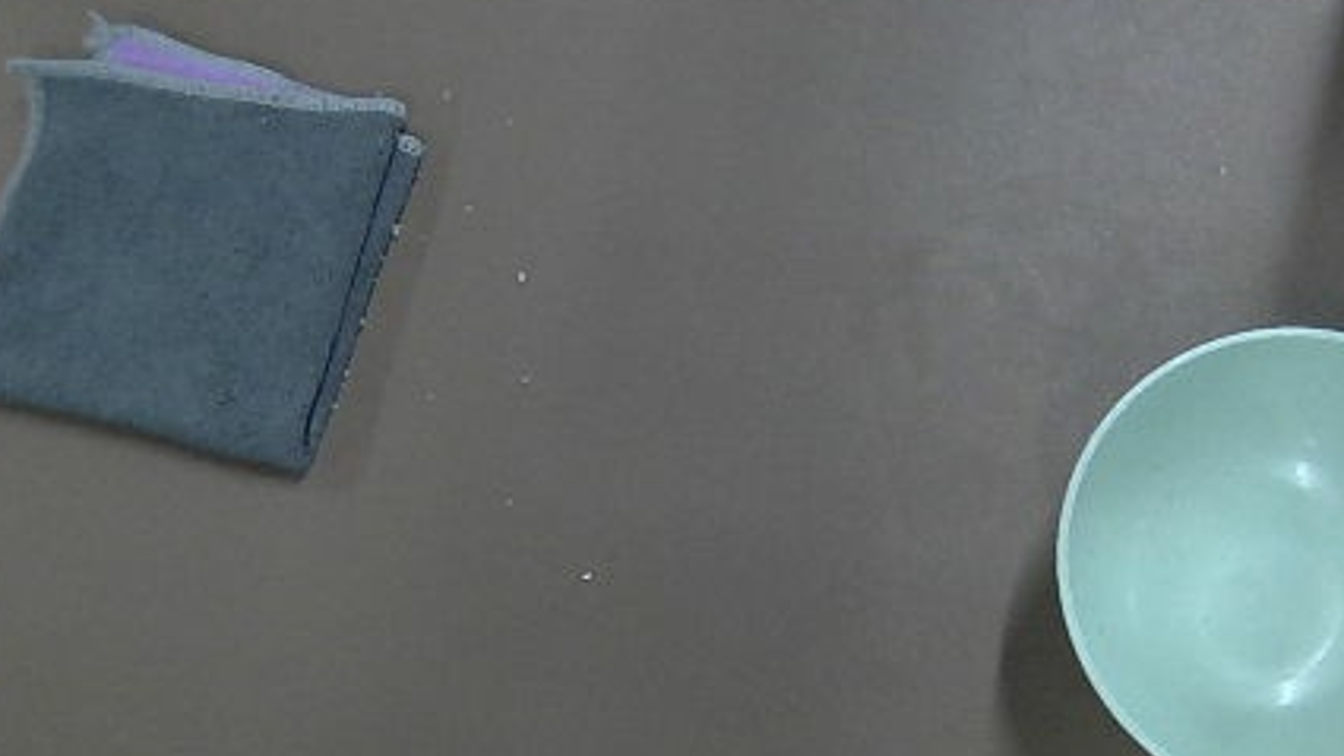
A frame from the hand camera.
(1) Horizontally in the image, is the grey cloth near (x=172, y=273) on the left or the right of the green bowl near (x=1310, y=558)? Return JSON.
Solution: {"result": "left"}
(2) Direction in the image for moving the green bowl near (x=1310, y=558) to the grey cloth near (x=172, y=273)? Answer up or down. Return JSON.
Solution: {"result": "up"}
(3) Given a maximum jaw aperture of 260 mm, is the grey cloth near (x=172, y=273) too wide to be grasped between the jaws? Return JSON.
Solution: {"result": false}
